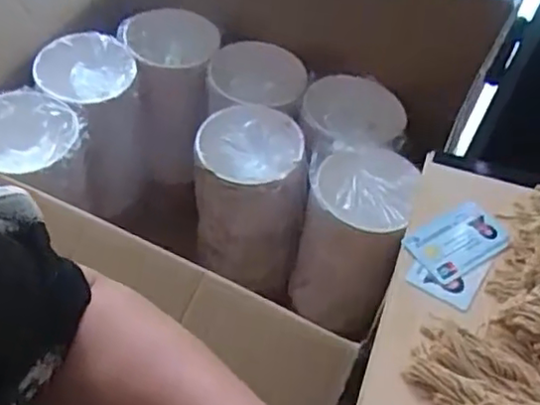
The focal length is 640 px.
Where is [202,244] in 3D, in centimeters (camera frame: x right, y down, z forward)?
(-12.1, 7.6, 116.0)

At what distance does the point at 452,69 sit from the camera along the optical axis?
1.199 meters

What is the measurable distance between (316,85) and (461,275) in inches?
26.75

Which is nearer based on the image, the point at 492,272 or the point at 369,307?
the point at 492,272

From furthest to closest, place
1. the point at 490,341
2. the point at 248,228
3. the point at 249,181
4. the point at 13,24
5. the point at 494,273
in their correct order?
the point at 13,24 → the point at 248,228 → the point at 249,181 → the point at 494,273 → the point at 490,341

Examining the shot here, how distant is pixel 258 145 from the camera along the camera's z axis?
101.8 cm

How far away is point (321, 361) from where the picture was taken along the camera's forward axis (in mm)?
762

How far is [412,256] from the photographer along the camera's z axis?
55.2 centimetres

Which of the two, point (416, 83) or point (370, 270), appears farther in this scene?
point (416, 83)

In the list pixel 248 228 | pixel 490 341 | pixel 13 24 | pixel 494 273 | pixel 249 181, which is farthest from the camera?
pixel 13 24

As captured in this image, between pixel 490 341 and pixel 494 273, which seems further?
pixel 494 273

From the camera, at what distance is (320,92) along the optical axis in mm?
1155

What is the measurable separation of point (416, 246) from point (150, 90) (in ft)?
2.460

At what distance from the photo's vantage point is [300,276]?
3.697 feet

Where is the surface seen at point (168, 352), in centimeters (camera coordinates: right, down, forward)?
(-5.2, 7.8, 33.1)

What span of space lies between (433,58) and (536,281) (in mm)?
756

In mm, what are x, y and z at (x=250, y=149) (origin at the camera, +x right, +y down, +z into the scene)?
(-31, -84, 1016)

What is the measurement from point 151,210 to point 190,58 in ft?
1.170

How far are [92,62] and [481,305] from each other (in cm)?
82.9

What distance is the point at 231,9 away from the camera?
1306 mm

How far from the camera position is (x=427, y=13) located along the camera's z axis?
1058 mm

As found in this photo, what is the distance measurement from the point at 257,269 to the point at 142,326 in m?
0.822

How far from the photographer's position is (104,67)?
1.084 meters
